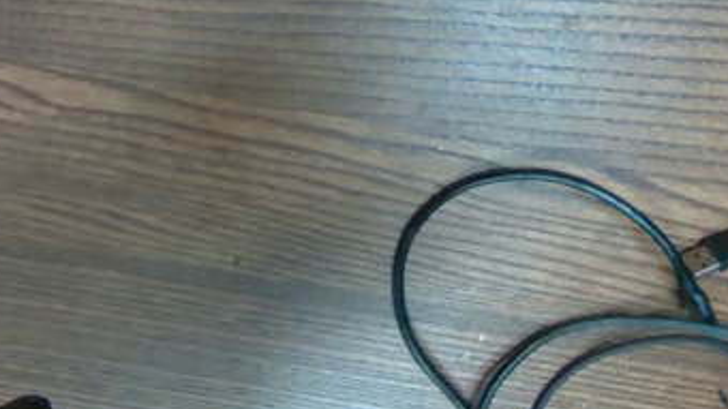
Input: Looking at this photo, what's the depth of the point at (675, 403)? Measure in mm. Digits only.
Output: 318
Input: Let me know the depth of the point at (484, 300). Measure in mm. Digits only.
Output: 307
Input: What distance is the point at (356, 86) from the camera at? Measure in mm. Digits only.
Output: 288
Input: Give me the depth of the point at (313, 401). Measure in mm. Digits only.
Output: 318
Input: camera to the point at (459, 303) distance pls
Measure in mm. Digits only.
Output: 308
